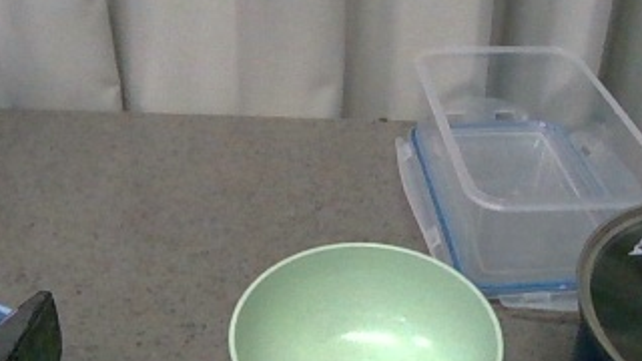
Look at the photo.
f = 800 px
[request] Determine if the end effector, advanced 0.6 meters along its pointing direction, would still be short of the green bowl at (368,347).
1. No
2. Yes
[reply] 1
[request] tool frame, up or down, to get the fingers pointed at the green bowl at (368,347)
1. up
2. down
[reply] 2
